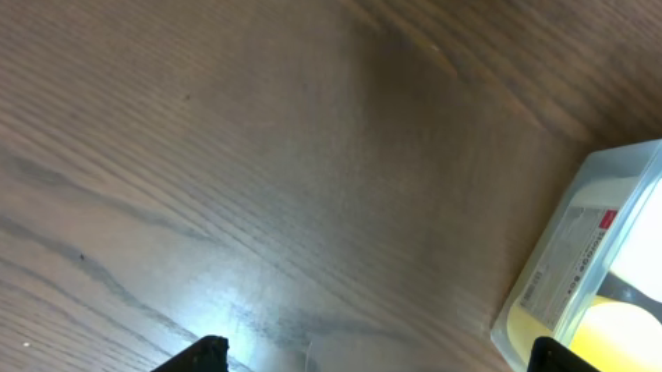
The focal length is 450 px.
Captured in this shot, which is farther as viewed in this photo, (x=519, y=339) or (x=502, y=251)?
(x=502, y=251)

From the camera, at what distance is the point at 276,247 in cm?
31.6

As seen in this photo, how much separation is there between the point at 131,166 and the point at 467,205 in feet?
0.76

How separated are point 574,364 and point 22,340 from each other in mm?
352

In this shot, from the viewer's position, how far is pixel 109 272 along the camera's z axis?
31.5cm

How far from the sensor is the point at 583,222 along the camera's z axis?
0.881ft

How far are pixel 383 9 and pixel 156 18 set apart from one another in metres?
0.15

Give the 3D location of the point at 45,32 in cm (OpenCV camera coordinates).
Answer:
(-18.2, -9.8, 30.8)

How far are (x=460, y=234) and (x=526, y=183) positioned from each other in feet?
0.20

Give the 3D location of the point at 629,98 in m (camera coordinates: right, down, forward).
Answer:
(0.222, -0.066, 0.318)

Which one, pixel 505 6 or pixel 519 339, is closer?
pixel 519 339

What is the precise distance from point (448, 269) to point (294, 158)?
13.5 cm

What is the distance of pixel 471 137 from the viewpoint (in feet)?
1.04

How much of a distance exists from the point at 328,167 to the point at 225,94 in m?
0.08

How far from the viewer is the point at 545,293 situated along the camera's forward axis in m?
0.27

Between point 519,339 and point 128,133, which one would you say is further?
point 128,133

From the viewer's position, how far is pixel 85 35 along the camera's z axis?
12.15 inches

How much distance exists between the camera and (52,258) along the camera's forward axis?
0.31 m

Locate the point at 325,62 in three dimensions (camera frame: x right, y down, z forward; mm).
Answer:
(-3, -84, 313)

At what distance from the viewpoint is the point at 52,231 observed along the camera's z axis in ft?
1.03

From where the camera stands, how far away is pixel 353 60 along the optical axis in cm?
31.3
